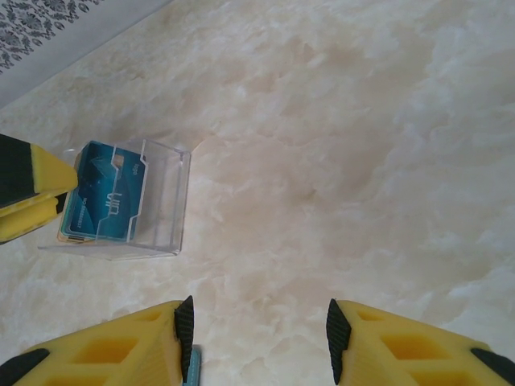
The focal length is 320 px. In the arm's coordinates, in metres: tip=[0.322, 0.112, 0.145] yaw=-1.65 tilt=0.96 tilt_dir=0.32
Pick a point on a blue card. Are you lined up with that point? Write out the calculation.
Blue card: at (104, 203)
Spot straight below the gripper: (359, 322)
Offset right in the image ≈ -0.200 m
Offset up in the image ≈ 0.102 m
Image right, in the arm's axes = (cos(yaw), sin(yaw)) = (cos(-1.65), sin(-1.65)) = (-0.079, -0.997)
Image up, in the arm's axes = (-sin(yaw), cos(yaw)) = (0.997, -0.079)
Move = offset right * image right + offset up * image up = -0.200 * (-0.079, -0.997) + 0.102 * (0.997, -0.079) = (0.117, 0.191) m
New position = tip + move = (0.322, 0.112) + (0.117, 0.191) = (0.439, 0.303) m
Distance to move = sqrt(0.117^2 + 0.191^2) = 0.224 m
Lined up (within 0.02 m)? 0.224 >= 0.02, so no
